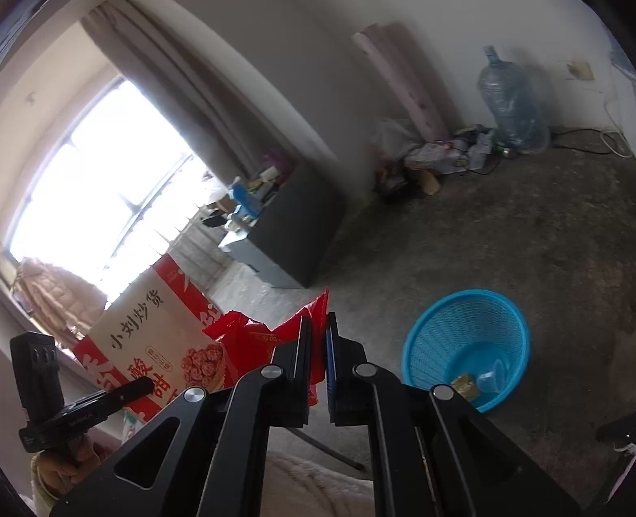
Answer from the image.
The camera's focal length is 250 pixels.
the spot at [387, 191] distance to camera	1.155 m
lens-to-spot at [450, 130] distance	1.169 m
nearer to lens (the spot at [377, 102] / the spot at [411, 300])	the spot at [411, 300]
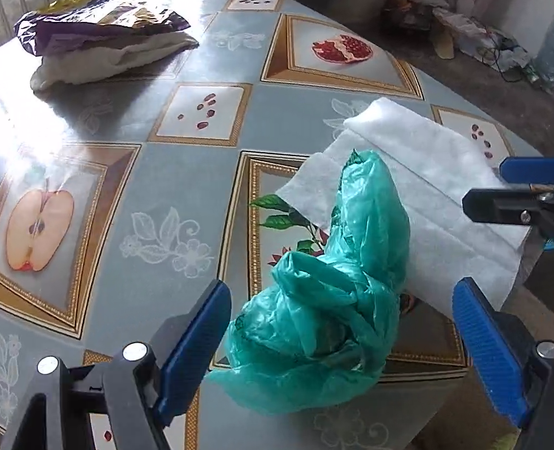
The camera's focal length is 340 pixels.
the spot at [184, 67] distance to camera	0.267 m
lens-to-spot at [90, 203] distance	0.199 m
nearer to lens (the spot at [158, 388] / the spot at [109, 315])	the spot at [158, 388]
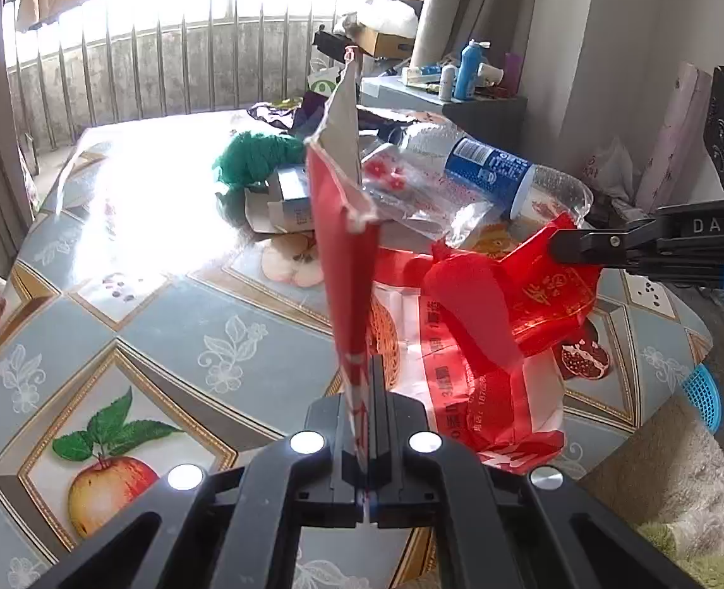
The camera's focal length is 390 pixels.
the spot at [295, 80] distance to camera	2.136 m
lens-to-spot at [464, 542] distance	0.052 m
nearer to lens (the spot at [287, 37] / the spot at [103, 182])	the spot at [103, 182]
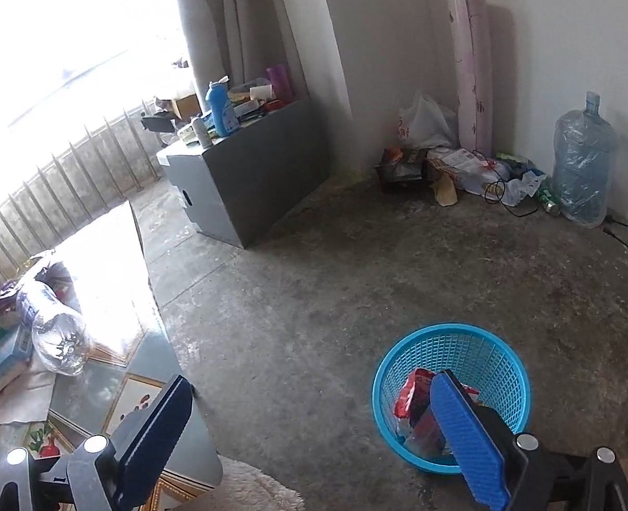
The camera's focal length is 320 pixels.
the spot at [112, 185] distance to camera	2.022 m
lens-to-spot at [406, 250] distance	0.982 m
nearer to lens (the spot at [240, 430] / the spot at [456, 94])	the spot at [240, 430]
